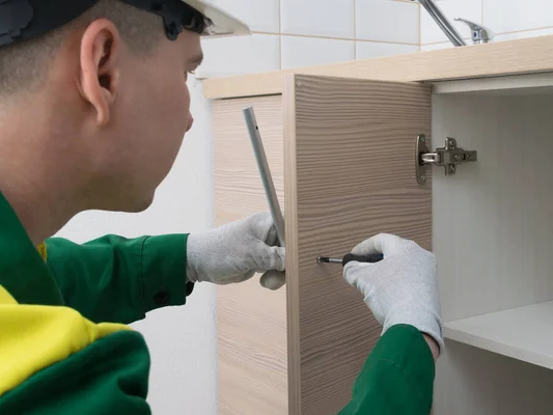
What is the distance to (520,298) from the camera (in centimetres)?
92

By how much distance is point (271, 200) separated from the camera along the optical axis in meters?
0.69

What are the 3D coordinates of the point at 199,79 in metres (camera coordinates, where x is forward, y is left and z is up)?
(1.16, 0.14, 0.23)

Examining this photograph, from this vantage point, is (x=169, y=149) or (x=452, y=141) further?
(x=452, y=141)

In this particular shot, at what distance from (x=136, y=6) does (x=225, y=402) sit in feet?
2.74

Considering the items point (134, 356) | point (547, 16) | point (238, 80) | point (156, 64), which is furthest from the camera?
point (547, 16)

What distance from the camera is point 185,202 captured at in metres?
1.15

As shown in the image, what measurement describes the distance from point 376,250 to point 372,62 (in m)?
0.25

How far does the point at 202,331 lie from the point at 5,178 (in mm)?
758

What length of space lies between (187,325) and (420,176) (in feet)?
1.87

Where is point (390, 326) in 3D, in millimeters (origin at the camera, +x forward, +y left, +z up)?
(605, -105, -110)

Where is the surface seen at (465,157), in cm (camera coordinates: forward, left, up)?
(80, -23, 6)

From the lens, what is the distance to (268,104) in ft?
3.09

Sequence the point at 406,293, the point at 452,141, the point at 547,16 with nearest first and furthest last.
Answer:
1. the point at 406,293
2. the point at 452,141
3. the point at 547,16

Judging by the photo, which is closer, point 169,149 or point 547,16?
point 169,149

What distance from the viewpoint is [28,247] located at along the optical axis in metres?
0.44

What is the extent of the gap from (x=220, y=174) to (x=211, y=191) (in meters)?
0.05

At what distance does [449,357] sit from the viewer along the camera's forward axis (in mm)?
842

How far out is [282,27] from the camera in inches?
51.3

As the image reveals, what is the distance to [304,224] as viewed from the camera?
2.13 ft

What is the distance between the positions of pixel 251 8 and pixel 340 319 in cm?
74

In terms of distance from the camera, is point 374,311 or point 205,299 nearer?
point 374,311

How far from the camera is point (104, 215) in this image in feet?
3.53
